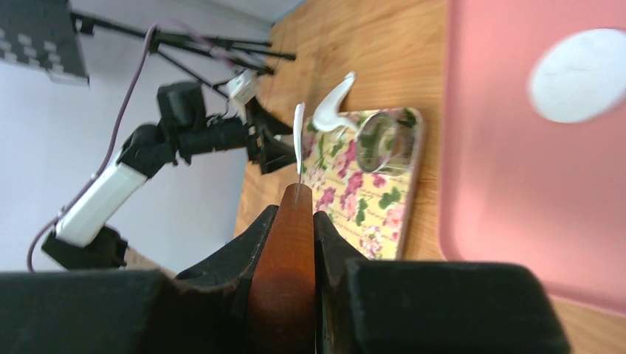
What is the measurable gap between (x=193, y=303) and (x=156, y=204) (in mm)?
1029

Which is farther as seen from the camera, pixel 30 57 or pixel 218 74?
pixel 218 74

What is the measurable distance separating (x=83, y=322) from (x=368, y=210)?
0.382 meters

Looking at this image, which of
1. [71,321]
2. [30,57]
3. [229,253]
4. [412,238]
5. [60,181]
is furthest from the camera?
[60,181]

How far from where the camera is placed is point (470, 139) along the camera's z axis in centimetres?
28.5

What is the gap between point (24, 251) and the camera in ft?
2.788

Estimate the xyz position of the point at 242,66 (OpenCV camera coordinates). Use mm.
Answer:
(-173, -281, 811)

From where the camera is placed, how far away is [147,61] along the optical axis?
0.882 meters

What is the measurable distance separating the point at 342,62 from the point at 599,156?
0.387m

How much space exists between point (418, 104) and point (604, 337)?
0.811 ft

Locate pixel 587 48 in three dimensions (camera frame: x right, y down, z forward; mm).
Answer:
(189, -86, 213)

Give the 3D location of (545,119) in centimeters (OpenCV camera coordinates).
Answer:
(17.4, -4.1, 23.1)

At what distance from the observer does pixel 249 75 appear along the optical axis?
1.594ft

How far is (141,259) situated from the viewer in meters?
0.636

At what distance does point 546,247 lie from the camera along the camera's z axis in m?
0.220

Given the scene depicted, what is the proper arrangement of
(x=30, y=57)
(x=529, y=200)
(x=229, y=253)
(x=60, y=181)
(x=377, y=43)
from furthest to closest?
1. (x=60, y=181)
2. (x=30, y=57)
3. (x=377, y=43)
4. (x=529, y=200)
5. (x=229, y=253)

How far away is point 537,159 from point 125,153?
51.9 cm

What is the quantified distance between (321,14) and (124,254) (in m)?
0.609

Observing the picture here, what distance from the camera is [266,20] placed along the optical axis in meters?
0.968

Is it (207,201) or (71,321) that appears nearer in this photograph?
(71,321)

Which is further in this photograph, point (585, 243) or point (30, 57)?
point (30, 57)

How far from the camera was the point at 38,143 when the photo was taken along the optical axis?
817 mm

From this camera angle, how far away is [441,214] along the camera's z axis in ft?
0.959
